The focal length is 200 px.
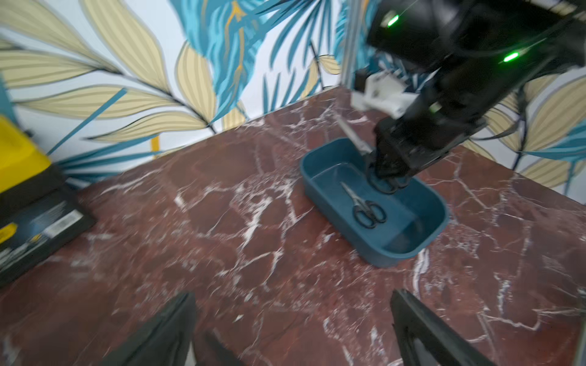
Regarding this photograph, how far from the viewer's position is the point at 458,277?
0.321 meters

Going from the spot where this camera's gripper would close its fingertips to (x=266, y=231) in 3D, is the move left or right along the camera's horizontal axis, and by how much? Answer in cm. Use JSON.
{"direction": "left", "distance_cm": 4.7}

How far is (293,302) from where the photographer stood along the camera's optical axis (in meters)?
0.298

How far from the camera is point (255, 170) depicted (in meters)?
0.475

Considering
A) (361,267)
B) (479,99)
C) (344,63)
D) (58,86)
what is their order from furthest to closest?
(344,63)
(58,86)
(361,267)
(479,99)

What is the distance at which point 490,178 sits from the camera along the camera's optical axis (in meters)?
0.461

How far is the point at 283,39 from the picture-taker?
0.583 metres

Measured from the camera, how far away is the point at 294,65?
653mm

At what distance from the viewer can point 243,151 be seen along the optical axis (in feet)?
1.699

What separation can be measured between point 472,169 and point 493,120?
152 mm

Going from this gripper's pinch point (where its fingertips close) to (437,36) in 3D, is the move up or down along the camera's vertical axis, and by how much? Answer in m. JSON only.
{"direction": "up", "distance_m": 0.153}

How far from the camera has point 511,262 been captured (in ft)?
1.105

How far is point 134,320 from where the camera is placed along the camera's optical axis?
0.282 meters

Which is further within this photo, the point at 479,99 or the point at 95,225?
the point at 95,225

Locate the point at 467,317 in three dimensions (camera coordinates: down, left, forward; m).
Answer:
(0.179, -0.245, 0.286)

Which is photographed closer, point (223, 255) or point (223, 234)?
point (223, 255)

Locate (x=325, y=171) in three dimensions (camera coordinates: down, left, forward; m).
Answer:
(-0.021, -0.075, 0.469)

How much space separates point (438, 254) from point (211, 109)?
1.949 feet

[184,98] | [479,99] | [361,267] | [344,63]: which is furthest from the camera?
[344,63]

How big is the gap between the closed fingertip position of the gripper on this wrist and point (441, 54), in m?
0.196

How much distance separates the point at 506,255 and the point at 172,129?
730 millimetres

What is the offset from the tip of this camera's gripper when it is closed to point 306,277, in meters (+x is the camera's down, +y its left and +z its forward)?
(0.089, -0.021, 0.225)

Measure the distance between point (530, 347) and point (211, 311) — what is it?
42.5cm

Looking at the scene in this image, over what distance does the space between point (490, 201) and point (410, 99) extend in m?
0.347

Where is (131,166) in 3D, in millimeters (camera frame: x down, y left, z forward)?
(-35, 392, 498)

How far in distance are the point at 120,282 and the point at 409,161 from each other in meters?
0.433

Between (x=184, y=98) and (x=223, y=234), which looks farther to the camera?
(x=184, y=98)
